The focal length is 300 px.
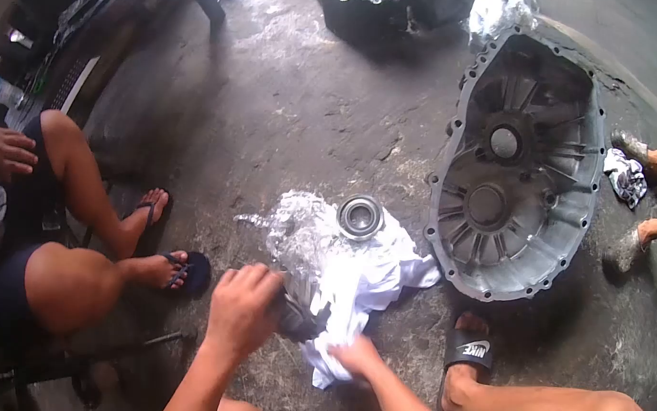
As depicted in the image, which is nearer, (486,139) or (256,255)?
(486,139)

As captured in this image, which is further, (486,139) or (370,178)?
(370,178)

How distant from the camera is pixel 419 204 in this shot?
2.266 feet

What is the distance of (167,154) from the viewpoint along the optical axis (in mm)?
843

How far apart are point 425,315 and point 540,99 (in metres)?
0.574

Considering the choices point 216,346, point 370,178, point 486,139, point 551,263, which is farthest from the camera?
point 370,178

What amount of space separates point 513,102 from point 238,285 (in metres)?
0.663

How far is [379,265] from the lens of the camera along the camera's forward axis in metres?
0.636

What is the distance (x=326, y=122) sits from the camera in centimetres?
77.4

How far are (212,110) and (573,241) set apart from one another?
1.012 m

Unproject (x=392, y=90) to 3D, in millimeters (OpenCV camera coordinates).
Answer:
(178, -328, 771)

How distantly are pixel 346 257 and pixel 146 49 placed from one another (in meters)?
1.255

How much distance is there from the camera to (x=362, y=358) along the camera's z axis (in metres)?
0.463

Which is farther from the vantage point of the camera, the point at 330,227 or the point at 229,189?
the point at 229,189

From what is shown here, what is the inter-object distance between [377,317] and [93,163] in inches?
30.52

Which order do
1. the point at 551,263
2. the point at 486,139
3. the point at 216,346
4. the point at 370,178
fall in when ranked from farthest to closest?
the point at 370,178 → the point at 486,139 → the point at 551,263 → the point at 216,346

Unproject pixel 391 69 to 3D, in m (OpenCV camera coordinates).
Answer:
(0.183, -0.403, 0.786)

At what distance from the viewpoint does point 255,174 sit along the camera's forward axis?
30.36 inches

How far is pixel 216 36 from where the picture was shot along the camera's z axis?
929 mm

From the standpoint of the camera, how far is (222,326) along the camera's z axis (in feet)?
1.065

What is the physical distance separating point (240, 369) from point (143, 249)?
1.518ft

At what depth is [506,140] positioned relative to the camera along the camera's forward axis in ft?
2.274

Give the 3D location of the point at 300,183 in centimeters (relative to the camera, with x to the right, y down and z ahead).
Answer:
(-7.1, -5.7, 74.5)
